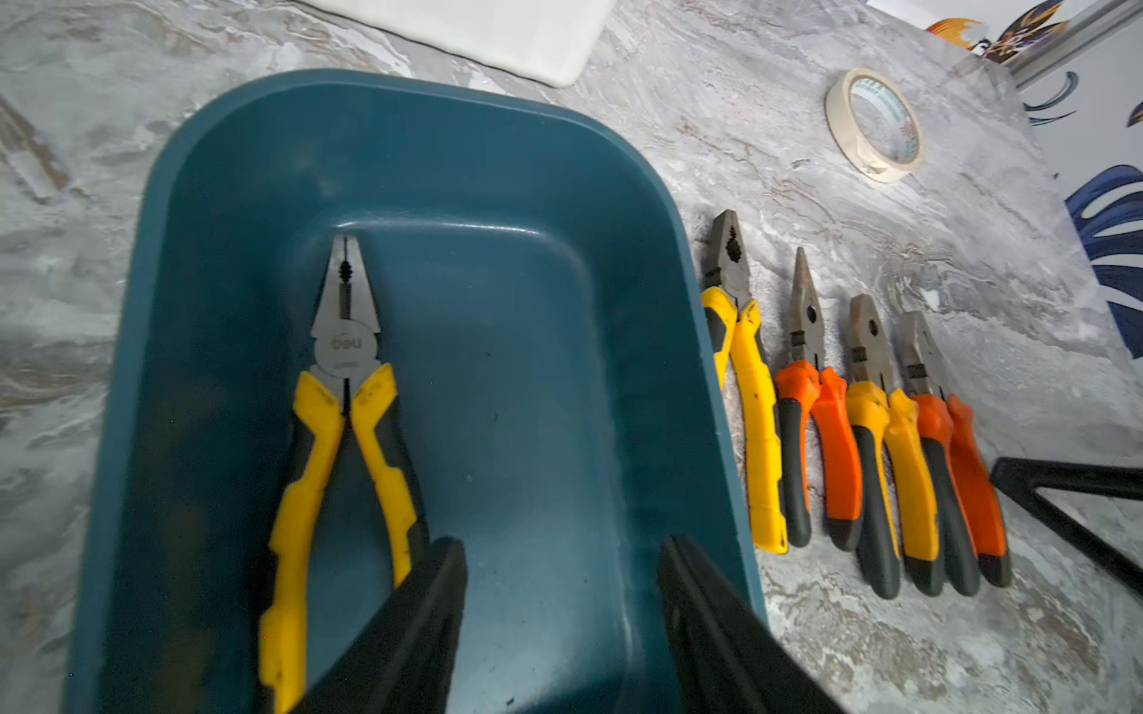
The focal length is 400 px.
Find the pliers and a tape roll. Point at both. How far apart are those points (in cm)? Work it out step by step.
Pliers: pixel (732, 308), depth ≈ 21.9 cm
Tape roll: pixel (863, 83), depth ≈ 34.6 cm
Offset in the image plane ≈ 25.6 cm
Depth offset = 34.6 - 21.9 = 12.7 cm
Distance = √(offset in the image plane² + depth offset²) = √(25.6² + 12.7²) = 28.6 cm
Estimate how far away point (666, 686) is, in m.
0.153
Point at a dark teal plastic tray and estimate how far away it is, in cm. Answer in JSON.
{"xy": [509, 214], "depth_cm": 19.1}
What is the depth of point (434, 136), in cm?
14.8
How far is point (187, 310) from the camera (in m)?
0.107
